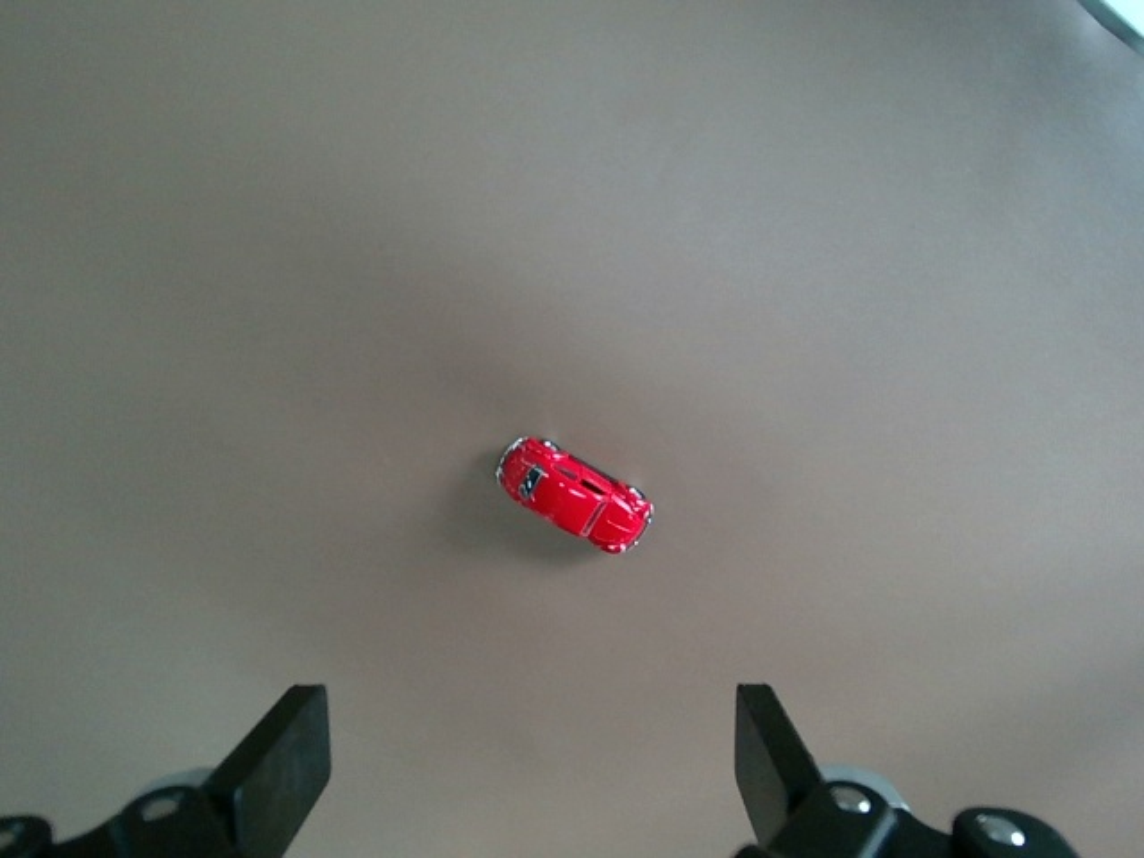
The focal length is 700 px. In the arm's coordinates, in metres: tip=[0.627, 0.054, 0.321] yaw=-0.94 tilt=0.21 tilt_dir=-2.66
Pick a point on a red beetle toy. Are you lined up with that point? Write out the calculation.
Red beetle toy: pixel (585, 501)
Where the gripper would land: (576, 387)
Gap right in the image ≈ 0.006 m
Gap up in the image ≈ -0.068 m
Image right, in the arm's axes = (cos(yaw), sin(yaw)) = (cos(-0.94), sin(-0.94)) = (0.590, -0.808)
Image up, in the arm's axes = (-sin(yaw), cos(yaw)) = (0.808, 0.590)
Move = gap right * image right + gap up * image up = 0.006 * (0.590, -0.808) + (-0.068) * (0.808, 0.590) = (-0.051, -0.045) m
Goal = tip + move = (0.627, 0.054) + (-0.051, -0.045) = (0.576, 0.009) m
Distance to move = sqrt((-0.051)^2 + (-0.045)^2) = 0.068 m
Lined up (within 0.02 m)? 0.068 >= 0.02, so no
